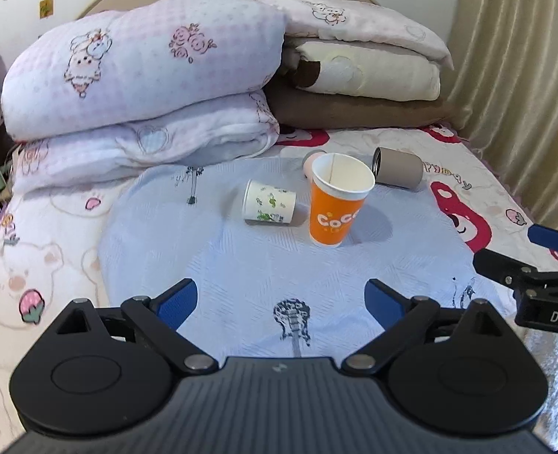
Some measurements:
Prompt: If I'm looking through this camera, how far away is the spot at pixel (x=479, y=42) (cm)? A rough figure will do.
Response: Roughly 80 centimetres.

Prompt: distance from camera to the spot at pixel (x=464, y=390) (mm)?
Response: 44 millimetres, roughly.

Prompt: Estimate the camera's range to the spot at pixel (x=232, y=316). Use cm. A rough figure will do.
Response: Roughly 35 centimetres from the viewpoint.

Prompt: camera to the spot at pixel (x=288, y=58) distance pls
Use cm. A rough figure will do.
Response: 61 centimetres.

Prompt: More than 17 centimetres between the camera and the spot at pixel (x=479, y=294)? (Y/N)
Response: Y

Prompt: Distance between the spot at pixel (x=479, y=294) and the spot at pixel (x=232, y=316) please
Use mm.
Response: It's about 433 millimetres.

